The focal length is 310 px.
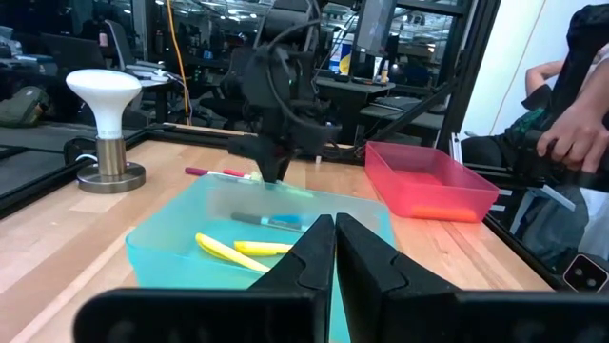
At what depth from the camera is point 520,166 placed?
80.7 cm

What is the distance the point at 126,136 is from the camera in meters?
0.674

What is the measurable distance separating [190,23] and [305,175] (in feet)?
10.913

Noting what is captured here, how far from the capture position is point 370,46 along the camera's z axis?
137.9 cm

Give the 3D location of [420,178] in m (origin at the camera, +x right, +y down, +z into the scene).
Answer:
(0.271, 0.009, 0.739)

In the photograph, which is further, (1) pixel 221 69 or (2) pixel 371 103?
(1) pixel 221 69

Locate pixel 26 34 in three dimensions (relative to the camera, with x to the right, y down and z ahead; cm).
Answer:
(-212.6, -105.7, 231.1)

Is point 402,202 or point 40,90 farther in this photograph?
point 40,90

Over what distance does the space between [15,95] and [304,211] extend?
13.015ft

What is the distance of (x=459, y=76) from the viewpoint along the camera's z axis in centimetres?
69.4

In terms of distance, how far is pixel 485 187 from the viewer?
1.825ft

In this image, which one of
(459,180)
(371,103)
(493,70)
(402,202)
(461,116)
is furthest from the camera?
(493,70)

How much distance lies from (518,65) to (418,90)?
1156 mm

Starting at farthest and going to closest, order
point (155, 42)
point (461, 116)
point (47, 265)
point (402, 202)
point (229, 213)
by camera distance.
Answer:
point (155, 42) > point (461, 116) > point (402, 202) > point (229, 213) > point (47, 265)

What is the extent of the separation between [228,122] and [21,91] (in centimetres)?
204.1

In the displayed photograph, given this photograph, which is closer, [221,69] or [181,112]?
[181,112]

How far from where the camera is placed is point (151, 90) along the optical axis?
6.186 ft

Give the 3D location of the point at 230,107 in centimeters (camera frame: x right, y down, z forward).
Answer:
(-77.7, -68.4, 312.4)

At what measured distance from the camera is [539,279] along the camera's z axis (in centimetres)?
42.6

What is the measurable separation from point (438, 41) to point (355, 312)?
411.3 cm

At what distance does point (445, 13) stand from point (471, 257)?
12.537ft

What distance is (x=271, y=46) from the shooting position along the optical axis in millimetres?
394

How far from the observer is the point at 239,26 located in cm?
331.5
